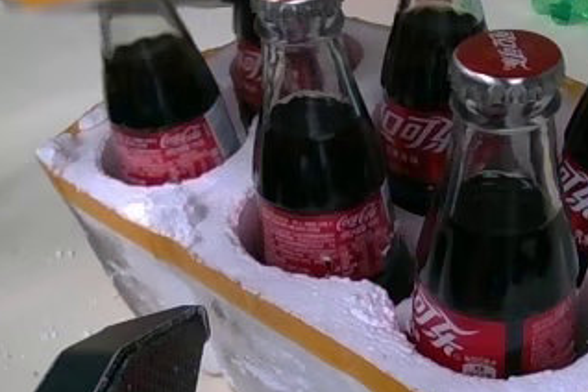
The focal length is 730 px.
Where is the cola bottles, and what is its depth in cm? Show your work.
Position in the image: (498, 222)
Edges: (489, 32), (489, 378)
Size in the image = 378 - 32 = 346 px
Actual size: about 9.5 cm
Distance = focal length * actual size / size in the image = 730 * 9.5 / 346 = 20.0 cm
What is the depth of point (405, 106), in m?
0.283
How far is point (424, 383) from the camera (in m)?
0.206
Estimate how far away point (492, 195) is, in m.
0.186
